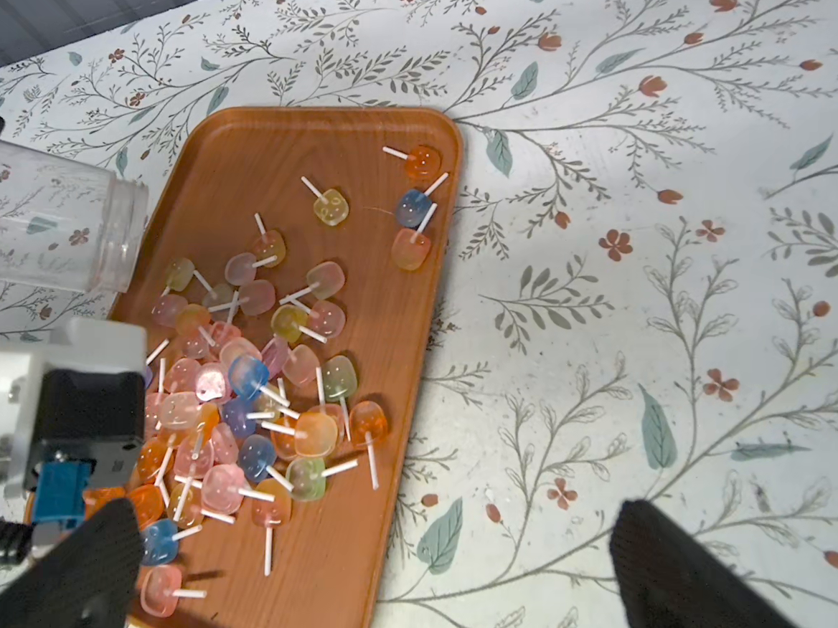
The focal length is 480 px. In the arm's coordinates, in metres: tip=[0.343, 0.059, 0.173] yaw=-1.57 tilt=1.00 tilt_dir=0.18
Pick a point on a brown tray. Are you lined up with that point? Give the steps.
Brown tray: at (283, 626)
Spot straight below the gripper: (474, 539)
Offset right in the image: about -0.095 m
Offset up in the image: about -0.035 m
Image right, in the arm's axes = (cos(yaw), sin(yaw)) = (cos(-1.57), sin(-1.57)) = (0.001, -1.000)
Image up, in the arm's axes = (-sin(yaw), cos(yaw)) = (1.000, 0.001)
Move = offset right * image right + offset up * image up = -0.095 * (0.001, -1.000) + (-0.035) * (1.000, 0.001) = (-0.035, 0.095) m
New position = tip + move = (0.343, 0.059) + (-0.035, 0.095) = (0.308, 0.154) m
Length of the move = sqrt((-0.035)^2 + 0.095^2) = 0.101 m
Lined up (within 0.02 m)? 0.101 >= 0.02, so no
